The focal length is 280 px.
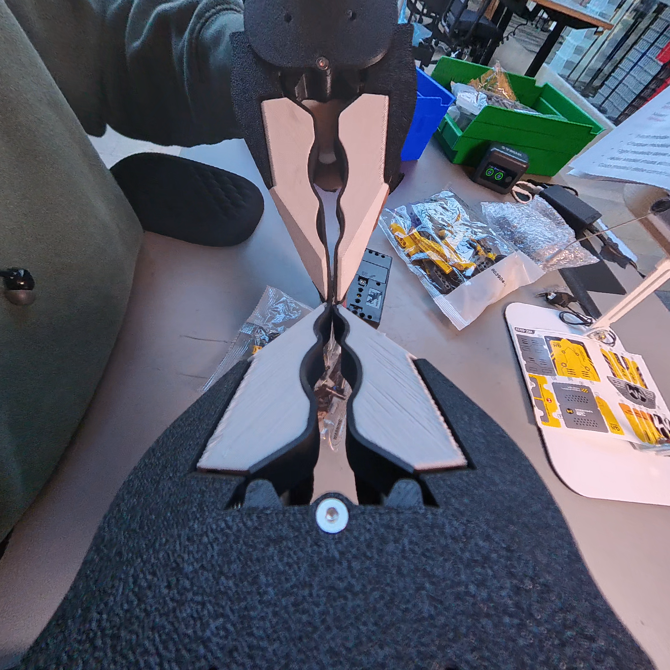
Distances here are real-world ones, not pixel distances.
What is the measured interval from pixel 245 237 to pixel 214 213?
1.68 inches

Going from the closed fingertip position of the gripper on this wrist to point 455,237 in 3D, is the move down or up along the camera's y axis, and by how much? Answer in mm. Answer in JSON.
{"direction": "up", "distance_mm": 114}

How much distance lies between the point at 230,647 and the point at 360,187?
0.518 ft

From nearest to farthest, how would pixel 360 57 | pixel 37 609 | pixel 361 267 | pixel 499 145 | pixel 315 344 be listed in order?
pixel 315 344
pixel 360 57
pixel 37 609
pixel 361 267
pixel 499 145

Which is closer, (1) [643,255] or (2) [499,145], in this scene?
(2) [499,145]

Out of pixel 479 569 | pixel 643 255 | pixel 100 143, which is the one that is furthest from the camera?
pixel 643 255

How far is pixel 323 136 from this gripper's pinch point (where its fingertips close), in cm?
10.9

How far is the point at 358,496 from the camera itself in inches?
8.78

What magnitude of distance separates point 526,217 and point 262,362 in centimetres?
48.6

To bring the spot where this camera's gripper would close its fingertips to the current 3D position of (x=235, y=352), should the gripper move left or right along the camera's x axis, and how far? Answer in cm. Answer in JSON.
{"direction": "left", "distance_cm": 9.3}

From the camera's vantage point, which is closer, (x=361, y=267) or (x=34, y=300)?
(x=34, y=300)

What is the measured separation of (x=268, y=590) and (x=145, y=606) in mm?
18

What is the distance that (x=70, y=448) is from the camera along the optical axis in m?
0.200

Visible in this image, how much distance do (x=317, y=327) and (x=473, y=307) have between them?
0.275 meters

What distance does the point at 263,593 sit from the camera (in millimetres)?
43

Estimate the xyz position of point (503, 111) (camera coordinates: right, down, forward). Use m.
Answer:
(0.283, -0.376, 0.472)

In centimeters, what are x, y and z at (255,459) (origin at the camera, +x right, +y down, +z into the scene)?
(-1.8, 2.9, 6.5)

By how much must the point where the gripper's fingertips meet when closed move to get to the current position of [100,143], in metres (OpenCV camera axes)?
(-0.303, -0.232, 0.210)

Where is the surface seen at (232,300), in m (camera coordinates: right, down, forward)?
(-0.106, -0.036, 0.293)

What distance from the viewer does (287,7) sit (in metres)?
0.130

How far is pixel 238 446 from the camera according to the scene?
0.224 feet

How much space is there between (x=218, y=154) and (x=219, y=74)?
0.225 meters

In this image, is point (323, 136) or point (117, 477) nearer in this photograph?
point (323, 136)

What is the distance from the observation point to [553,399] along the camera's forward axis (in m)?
0.304

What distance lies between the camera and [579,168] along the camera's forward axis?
244 mm

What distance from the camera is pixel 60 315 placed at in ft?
0.618

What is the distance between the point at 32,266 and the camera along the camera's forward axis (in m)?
0.174
